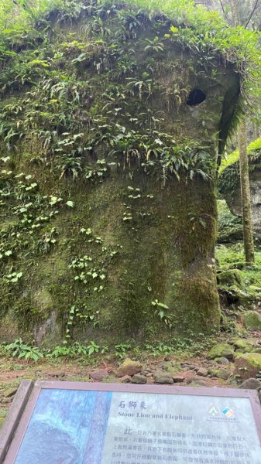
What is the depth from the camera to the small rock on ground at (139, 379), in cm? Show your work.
Edge pixels: (131, 378), (147, 379)
Real span across the line of sight ≈ 20.0 cm
Span in the image = √((147 − 131)² + (379 − 378)²) = 16 px
Focal length ≈ 310 px
Depth = focal length × real span ÷ span in the image = 310 × 20.0 ÷ 16 = 387.5 cm
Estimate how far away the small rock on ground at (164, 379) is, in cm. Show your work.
Edge pixels: (153, 379), (173, 379)
Real span across the line of sight ≈ 25.5 cm
Span in the image = 173 − 153 = 20 px
Depth = focal length × real span ÷ span in the image = 310 × 25.5 ÷ 20 = 395.2 cm
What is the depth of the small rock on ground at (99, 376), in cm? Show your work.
Edge pixels: (89, 374), (108, 374)
Real span across the line of sight ≈ 27.8 cm
Span in the image = 108 − 89 = 19 px
Depth = focal length × real span ÷ span in the image = 310 × 27.8 ÷ 19 = 453.6 cm
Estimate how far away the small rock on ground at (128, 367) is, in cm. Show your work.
Edge pixels: (117, 368), (141, 368)
Real span across the line of sight ≈ 35.0 cm
Span in the image = 141 − 117 = 24 px
Depth = focal length × real span ÷ span in the image = 310 × 35.0 ÷ 24 = 452.1 cm
